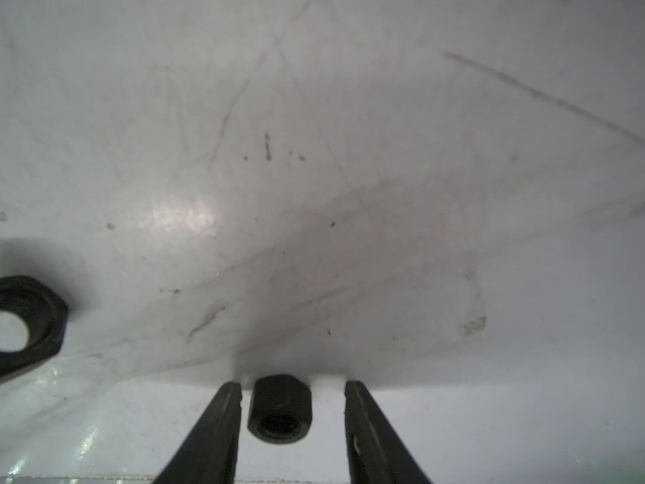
[request] How far must the arm move sideways so the gripper is aligned with the black nut, in centimeters?
[reply] left 0.5 centimetres
[request] How far from the camera would you say the black nut is, in centimeters?
[reply] 9.2 centimetres
